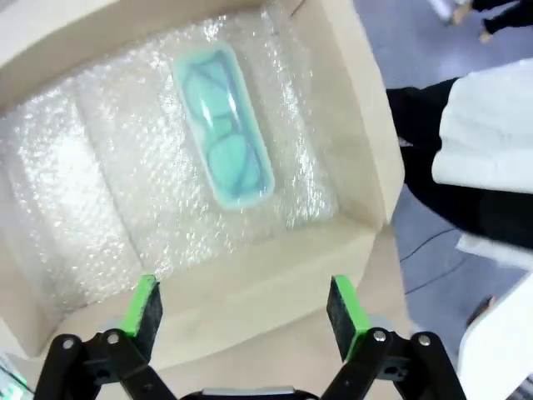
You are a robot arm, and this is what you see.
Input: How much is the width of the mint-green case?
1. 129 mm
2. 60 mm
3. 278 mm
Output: 2
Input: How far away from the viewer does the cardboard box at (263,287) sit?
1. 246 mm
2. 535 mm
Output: 1
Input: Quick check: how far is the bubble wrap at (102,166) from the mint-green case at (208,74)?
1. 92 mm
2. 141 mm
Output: 2
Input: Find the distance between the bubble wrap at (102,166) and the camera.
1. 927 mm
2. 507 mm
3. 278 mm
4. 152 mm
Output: 3
